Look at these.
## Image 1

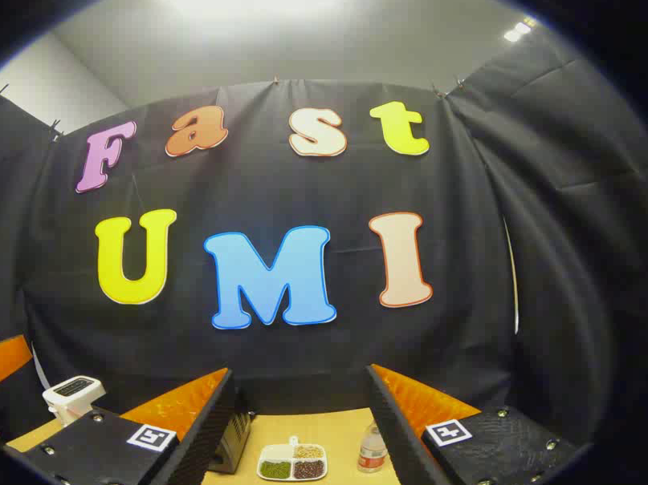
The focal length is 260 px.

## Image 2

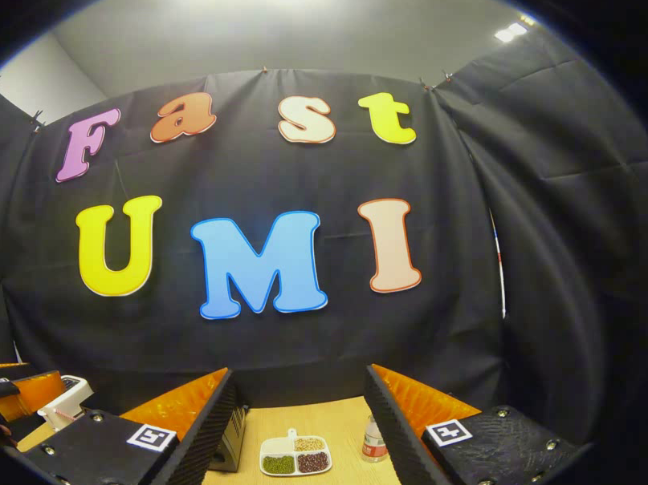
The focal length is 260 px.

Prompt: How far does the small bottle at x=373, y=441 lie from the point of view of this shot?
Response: 334 mm

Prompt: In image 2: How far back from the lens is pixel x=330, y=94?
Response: 782 mm

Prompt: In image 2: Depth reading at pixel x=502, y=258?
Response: 754 mm

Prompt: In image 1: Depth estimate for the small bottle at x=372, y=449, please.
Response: 319 mm

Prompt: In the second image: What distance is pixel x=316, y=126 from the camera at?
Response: 745 mm

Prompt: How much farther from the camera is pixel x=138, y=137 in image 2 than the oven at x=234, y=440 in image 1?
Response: 254 mm

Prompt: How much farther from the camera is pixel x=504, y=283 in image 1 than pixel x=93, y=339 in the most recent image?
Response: 224 mm

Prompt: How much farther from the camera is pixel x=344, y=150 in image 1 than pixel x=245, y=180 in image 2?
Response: 102 mm

